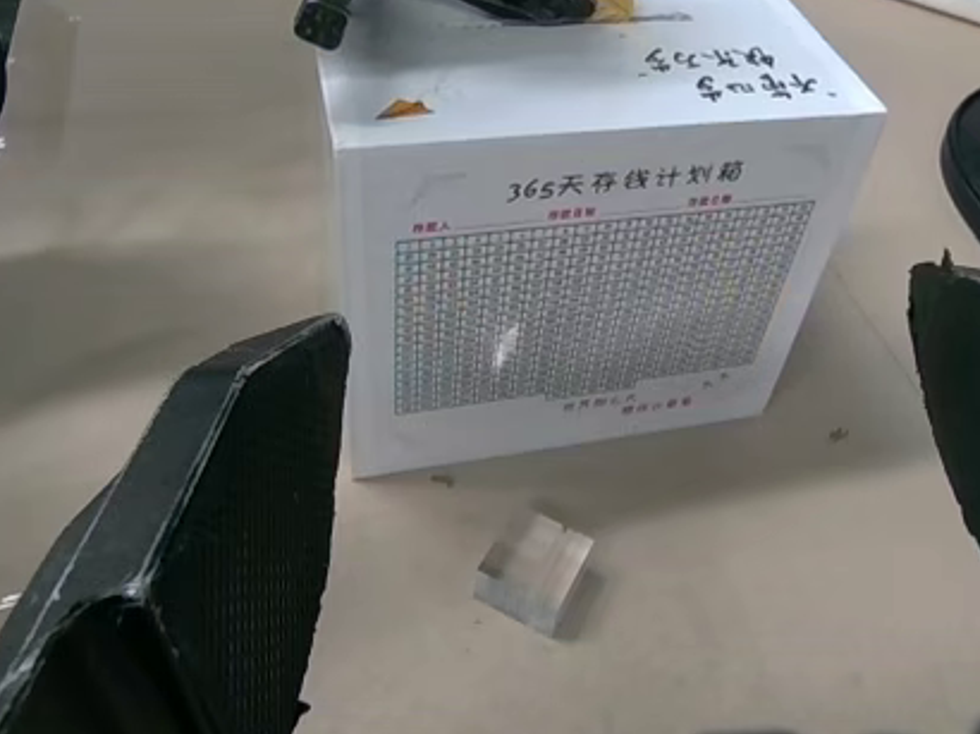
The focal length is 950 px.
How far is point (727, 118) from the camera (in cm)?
27.2
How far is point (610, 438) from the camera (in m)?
0.347
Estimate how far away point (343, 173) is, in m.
0.249
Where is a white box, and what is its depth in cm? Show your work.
Location: (586, 245)
Edges: (338, 217), (858, 180)
Size in pixels = √((858 - 338)² + (217 - 180)²) = 521 px
True size ≈ 16.0 cm
Depth = focal length × true size / size in pixels = 950 × 16.0 / 521 = 29.2 cm
